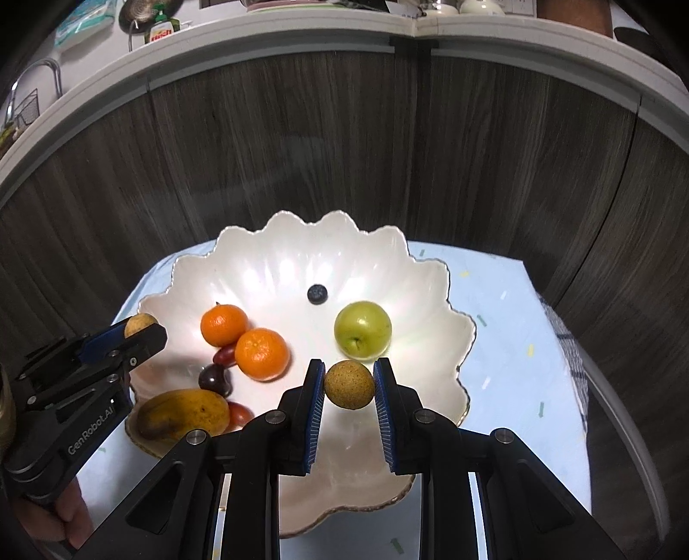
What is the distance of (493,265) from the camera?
304 millimetres

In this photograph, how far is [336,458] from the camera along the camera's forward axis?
0.17 m

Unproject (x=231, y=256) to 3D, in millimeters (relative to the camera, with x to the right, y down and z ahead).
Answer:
(-126, -43, 267)

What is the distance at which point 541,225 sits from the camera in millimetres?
280

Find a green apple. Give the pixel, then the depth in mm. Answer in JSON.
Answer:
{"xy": [363, 330], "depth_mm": 201}

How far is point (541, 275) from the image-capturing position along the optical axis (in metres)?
0.31

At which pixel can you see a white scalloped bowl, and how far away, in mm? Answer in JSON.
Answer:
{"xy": [276, 250], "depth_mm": 280}

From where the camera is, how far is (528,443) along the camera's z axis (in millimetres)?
163

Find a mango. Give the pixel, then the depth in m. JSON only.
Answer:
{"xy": [183, 414], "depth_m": 0.142}

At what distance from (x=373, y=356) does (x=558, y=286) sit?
28.9 centimetres

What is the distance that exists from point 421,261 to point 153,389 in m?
0.26

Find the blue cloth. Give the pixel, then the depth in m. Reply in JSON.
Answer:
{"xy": [508, 319], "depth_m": 0.250}

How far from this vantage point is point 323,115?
0.36 metres

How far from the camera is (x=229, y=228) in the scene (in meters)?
0.26

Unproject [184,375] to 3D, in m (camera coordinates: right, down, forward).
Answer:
(-0.152, 0.074, 0.205)

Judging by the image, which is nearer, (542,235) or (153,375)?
(153,375)

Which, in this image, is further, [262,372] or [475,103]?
[475,103]

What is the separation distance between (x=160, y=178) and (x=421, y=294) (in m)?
0.41

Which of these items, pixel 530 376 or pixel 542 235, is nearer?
pixel 530 376

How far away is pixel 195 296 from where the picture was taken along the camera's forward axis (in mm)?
245

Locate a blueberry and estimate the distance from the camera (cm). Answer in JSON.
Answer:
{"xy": [318, 294], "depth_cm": 26.7}

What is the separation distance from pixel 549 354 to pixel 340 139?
1.448 feet
